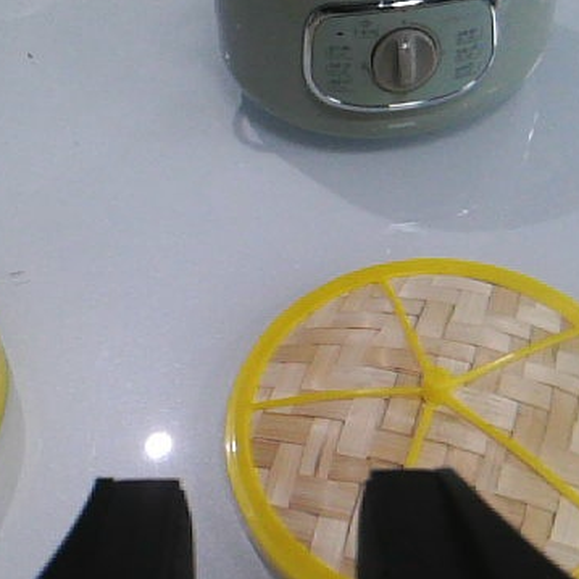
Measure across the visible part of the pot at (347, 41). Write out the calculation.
Real span ≈ 22.2 cm
Opposite edges: (221, 42), (545, 42)
Span in the image = 545 - 221 = 324 px
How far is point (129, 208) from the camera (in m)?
0.56
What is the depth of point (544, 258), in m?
0.49
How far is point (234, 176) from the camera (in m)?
0.57
